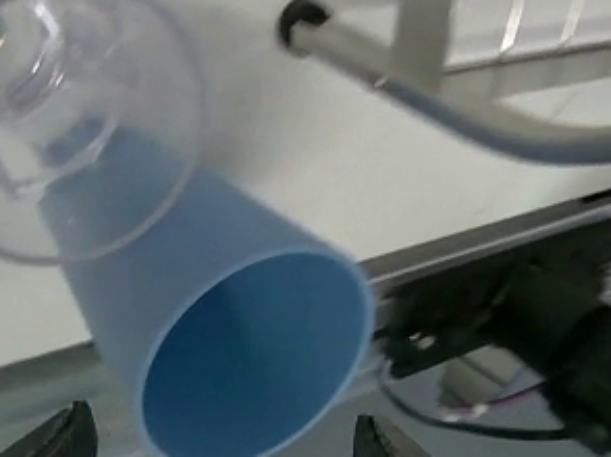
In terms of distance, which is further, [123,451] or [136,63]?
[123,451]

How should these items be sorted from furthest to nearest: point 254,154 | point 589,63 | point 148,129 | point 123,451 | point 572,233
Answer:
point 572,233
point 589,63
point 123,451
point 254,154
point 148,129

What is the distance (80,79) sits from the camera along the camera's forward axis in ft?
1.023

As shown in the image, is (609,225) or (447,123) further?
(609,225)

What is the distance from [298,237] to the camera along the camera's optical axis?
0.240 m

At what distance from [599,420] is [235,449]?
25.1 cm

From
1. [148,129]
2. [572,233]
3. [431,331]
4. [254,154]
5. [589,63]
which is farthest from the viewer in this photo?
[572,233]

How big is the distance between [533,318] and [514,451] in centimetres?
22.7

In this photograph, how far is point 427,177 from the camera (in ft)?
1.489

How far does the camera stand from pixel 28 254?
0.235 meters

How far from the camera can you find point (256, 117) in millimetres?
368

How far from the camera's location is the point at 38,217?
0.849 feet

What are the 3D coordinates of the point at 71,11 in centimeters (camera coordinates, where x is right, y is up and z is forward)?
(-8.4, 7.8, 29.9)

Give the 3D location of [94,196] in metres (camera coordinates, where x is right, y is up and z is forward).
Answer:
(-0.070, 0.010, 0.268)

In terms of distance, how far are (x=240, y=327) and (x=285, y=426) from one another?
49 millimetres

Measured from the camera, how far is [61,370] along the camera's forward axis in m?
0.372

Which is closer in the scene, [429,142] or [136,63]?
[136,63]

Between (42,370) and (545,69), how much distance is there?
309 millimetres

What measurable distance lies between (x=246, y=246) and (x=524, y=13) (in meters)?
0.264

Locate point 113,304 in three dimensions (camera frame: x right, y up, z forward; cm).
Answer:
(-5.9, -2.3, 24.5)

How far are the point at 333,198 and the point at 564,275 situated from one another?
21.8cm

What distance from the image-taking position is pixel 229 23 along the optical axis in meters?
0.339

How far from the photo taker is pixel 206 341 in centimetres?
31.3
